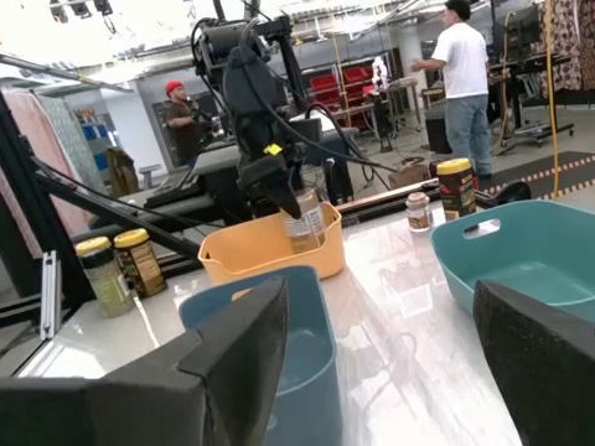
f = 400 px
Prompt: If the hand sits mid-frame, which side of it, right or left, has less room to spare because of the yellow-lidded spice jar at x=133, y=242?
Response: left

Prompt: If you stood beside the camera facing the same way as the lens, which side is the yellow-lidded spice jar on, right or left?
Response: left

